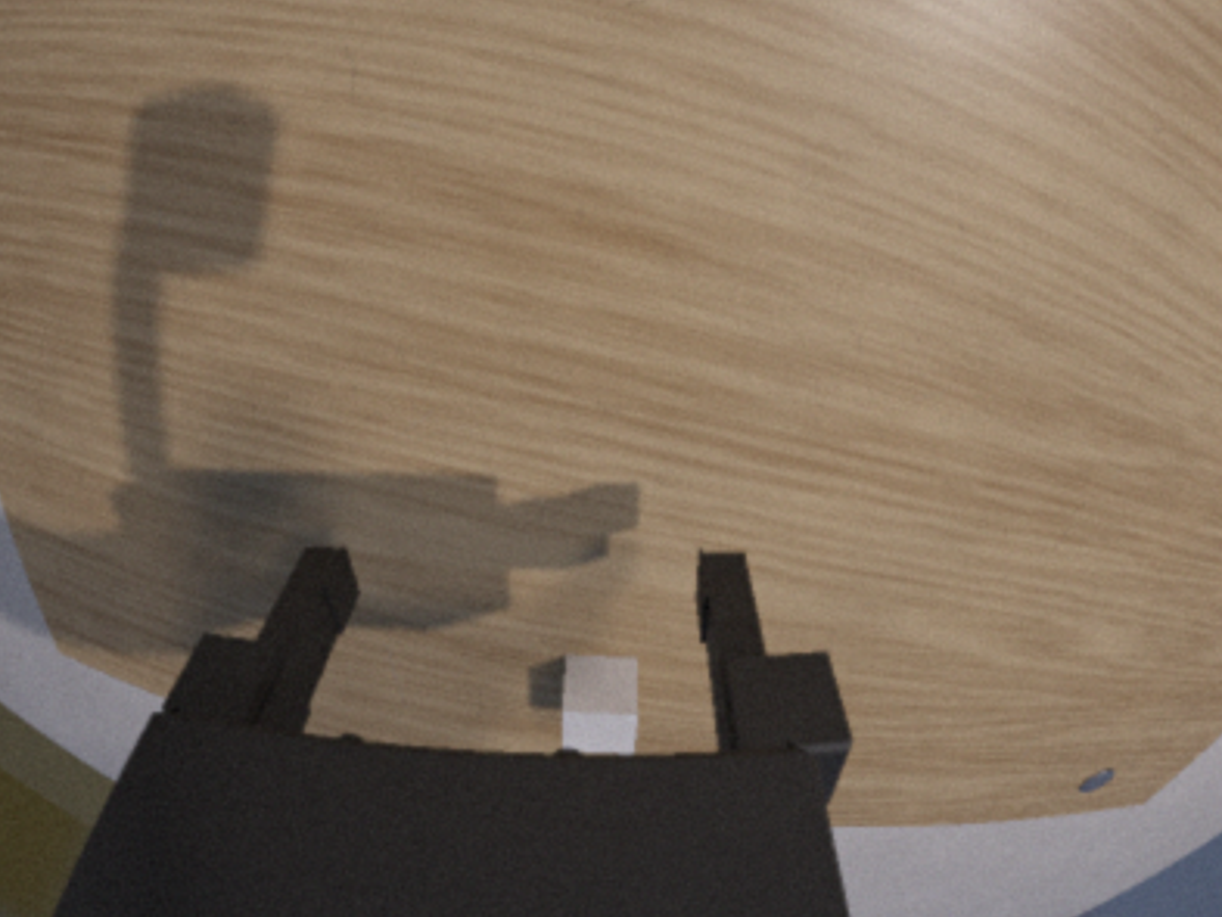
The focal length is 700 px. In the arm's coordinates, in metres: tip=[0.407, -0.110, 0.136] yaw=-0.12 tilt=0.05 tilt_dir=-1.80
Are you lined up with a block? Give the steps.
Block: at (601, 704)
Where the gripper would land: (537, 473)
Offset right in the picture ≈ 0.017 m
Offset up in the picture ≈ -0.081 m
Picture right, in the arm's axes = (cos(yaw), sin(yaw)) = (cos(-0.12), sin(-0.12)) = (0.993, -0.120)
Picture up, in the arm's axes = (-sin(yaw), cos(yaw)) = (0.120, 0.993)
Move = offset right * picture right + offset up * picture up = 0.017 * (0.993, -0.120) + (-0.081) * (0.120, 0.993) = (0.007, -0.082) m
Target = tip + move = (0.407, -0.110) + (0.007, -0.082) = (0.414, -0.192) m
Distance to move = sqrt(0.007^2 + (-0.082)^2) = 0.082 m
Lined up (within 0.02 m)? 0.082 >= 0.02, so no
